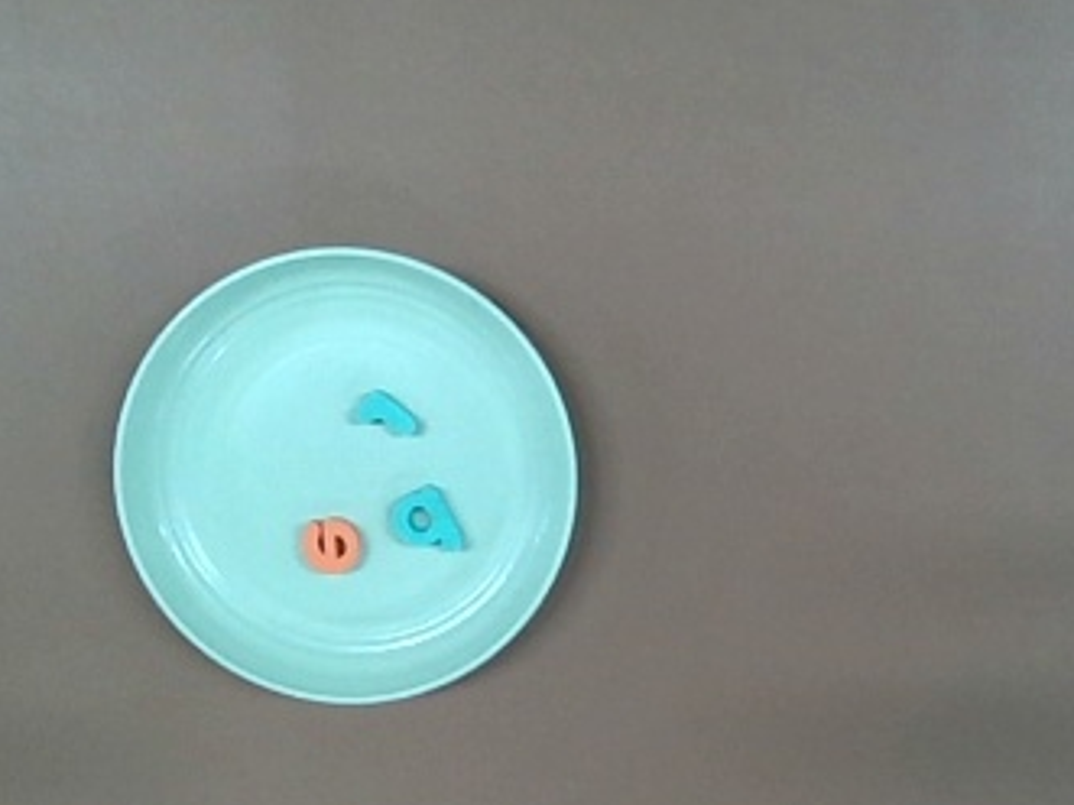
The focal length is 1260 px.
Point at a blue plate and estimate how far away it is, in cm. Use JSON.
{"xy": [261, 433], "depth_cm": 55.8}
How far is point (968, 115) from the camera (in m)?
0.54
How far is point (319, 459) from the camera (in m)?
0.56
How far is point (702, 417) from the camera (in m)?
0.56
